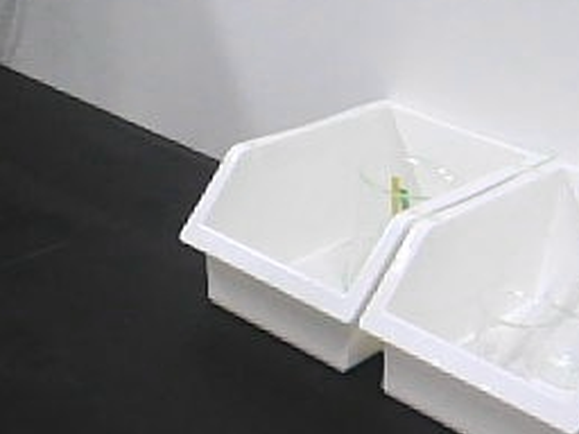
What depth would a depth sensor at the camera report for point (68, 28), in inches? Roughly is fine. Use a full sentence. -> From where the picture was taken, point (68, 28) is about 46 inches away.
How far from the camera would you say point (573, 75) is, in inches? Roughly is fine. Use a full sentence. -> The distance between the lens and point (573, 75) is 32 inches.
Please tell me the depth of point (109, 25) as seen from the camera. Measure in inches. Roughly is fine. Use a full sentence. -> The camera is separated from point (109, 25) by 44 inches.
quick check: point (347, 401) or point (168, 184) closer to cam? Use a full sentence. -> Looking at point (347, 401) and point (168, 184), the camera sits closer to point (347, 401).
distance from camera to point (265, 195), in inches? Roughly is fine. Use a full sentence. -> The camera is separated from point (265, 195) by 33 inches.
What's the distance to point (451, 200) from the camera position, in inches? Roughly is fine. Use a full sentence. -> In this image, the depth of point (451, 200) is roughly 30 inches.
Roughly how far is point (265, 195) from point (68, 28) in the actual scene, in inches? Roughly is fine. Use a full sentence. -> The Euclidean distance from point (265, 195) to point (68, 28) measures 17 inches.
